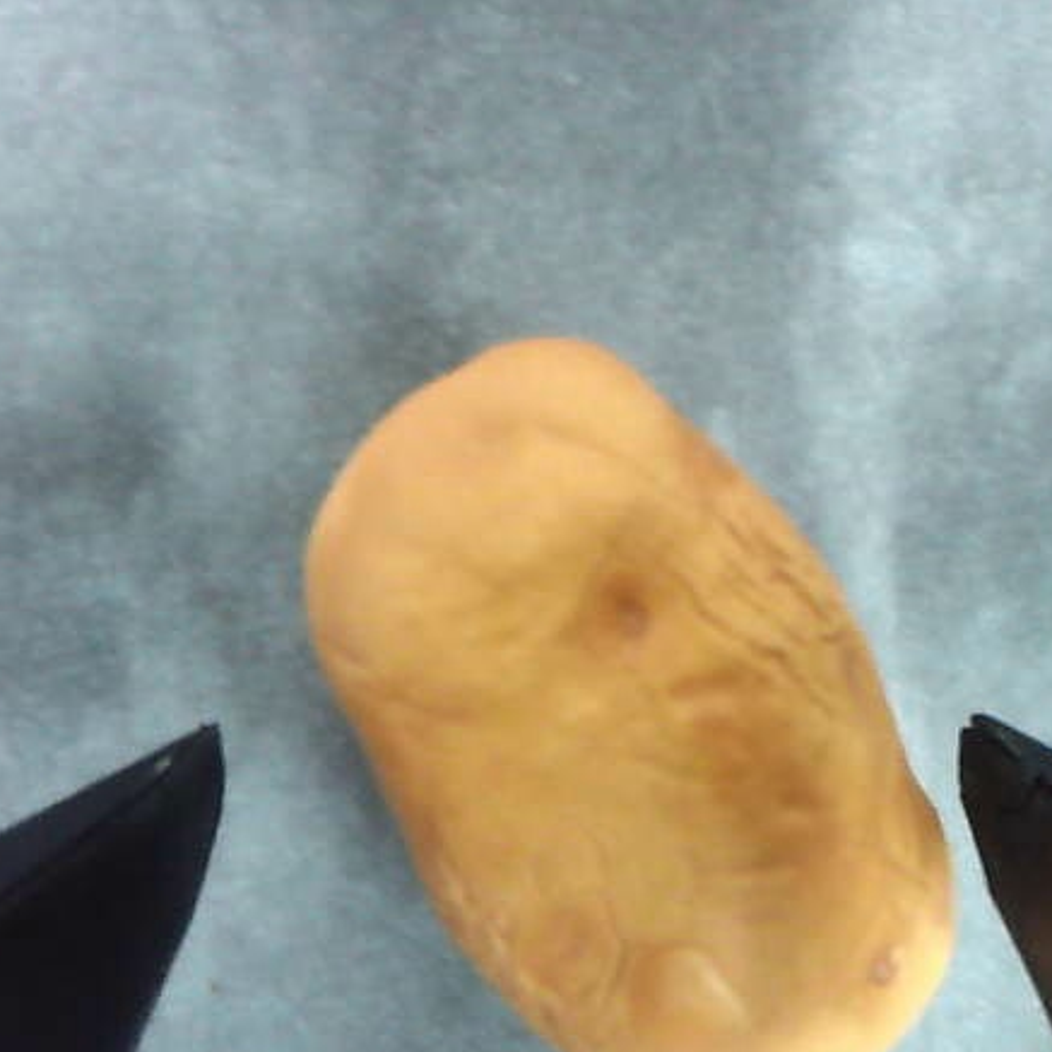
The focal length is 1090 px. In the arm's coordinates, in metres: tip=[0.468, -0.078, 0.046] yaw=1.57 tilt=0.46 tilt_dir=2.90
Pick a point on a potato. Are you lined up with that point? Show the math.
Potato: pixel (627, 728)
Spot straight below the gripper: (595, 756)
Gap right in the picture ≈ 0.000 m
Gap up in the picture ≈ 0.005 m
Picture right, in the arm's axes = (cos(yaw), sin(yaw)) = (cos(1.57), sin(1.57)) = (0.001, 1.000)
Picture up, in the arm's axes = (-sin(yaw), cos(yaw)) = (-1.000, 0.001)
Move = gap right × picture right + gap up × picture up = 0.000 × (0.001, 1.000) + 0.005 × (-1.000, 0.001) = (-0.005, 0.000) m
New position = tip + move = (0.468, -0.078) + (-0.005, 0.000) = (0.463, -0.078) m
Length of the move = √((-0.005)² + 0.000²) = 0.005 m
Lined up (within 0.02 m)? 0.005 < 0.02, so yes
